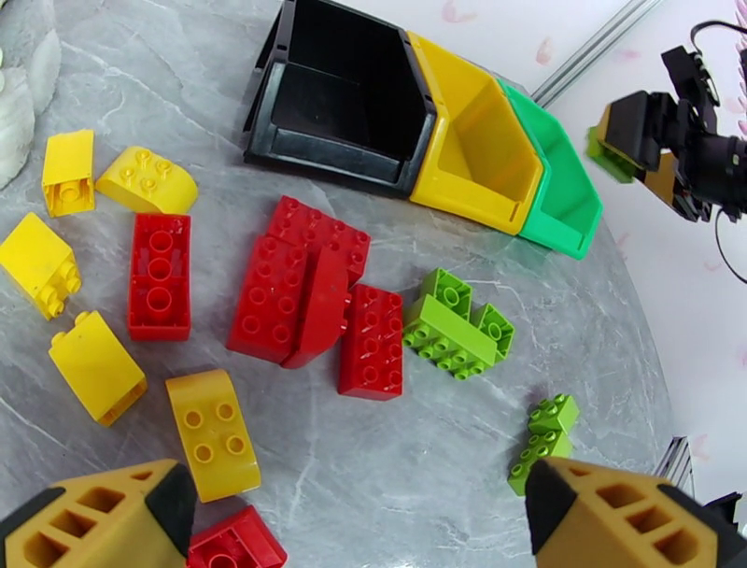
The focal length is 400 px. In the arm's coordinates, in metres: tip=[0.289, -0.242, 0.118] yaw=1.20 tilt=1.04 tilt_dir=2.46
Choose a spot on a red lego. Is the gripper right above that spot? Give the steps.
Red lego: at (233, 546)
Spot straight below the gripper: (261, 480)
Gap right in the image ~ -0.017 m
Gap up in the image ~ -0.034 m
Image right, in the arm's axes = (cos(yaw), sin(yaw)) = (cos(1.20), sin(1.20)) = (0.362, 0.932)
Image up, in the arm's axes = (-sin(yaw), cos(yaw)) = (-0.932, 0.362)
Move = gap right * image right + gap up * image up = -0.017 * (0.362, 0.932) + (-0.034) * (-0.932, 0.362) = (0.026, -0.028) m
New position = tip + move = (0.289, -0.242) + (0.026, -0.028) = (0.315, -0.270) m
Length of the move = sqrt(0.026**2 + (-0.028)**2) = 0.038 m
Lined up (within 0.02 m)? 0.038 >= 0.02, so no
